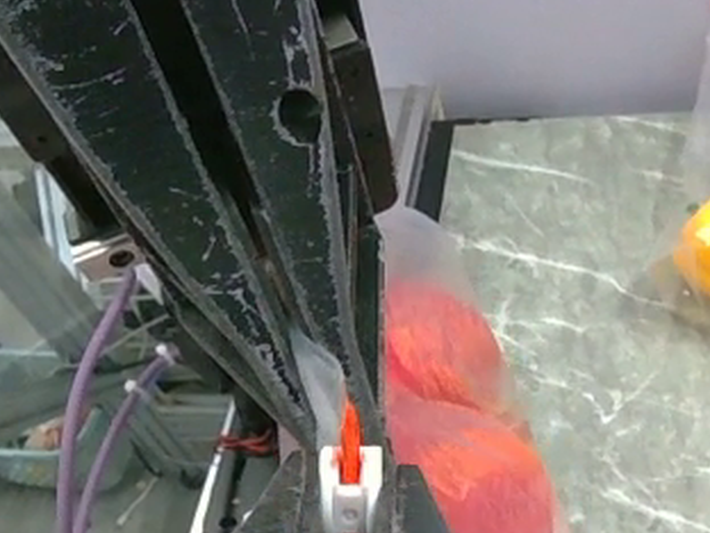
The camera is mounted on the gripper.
### I'd like the distance from the camera to the surface at column 381, row 429. I need it in inches.
6.4 inches

### Depth check: which is nearer the camera, the surface at column 570, row 415 or the surface at column 281, row 69?
The surface at column 281, row 69

### What distance separates the surface at column 130, row 509 from the camera? I need it in inches.
58.3 inches

### what is distance of the surface at column 210, row 48 to the camera
I need it in inches.
6.0 inches

### Estimate depth: the surface at column 365, row 253. I need it in inches.
8.0 inches

### distance from camera to the surface at column 135, row 71? I need it in inches.
5.9 inches

